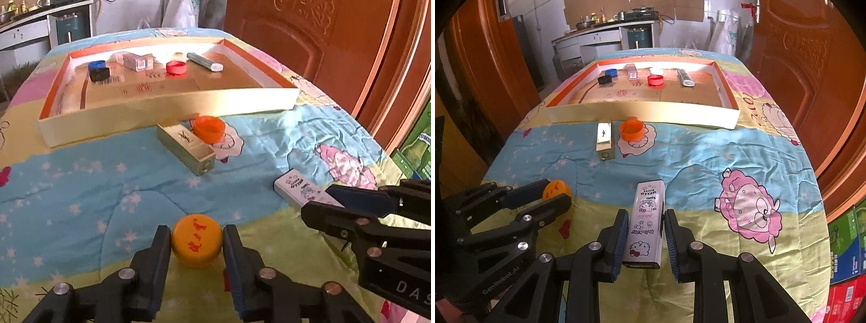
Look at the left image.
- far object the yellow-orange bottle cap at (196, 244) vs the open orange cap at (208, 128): The open orange cap
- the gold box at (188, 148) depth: 17 cm
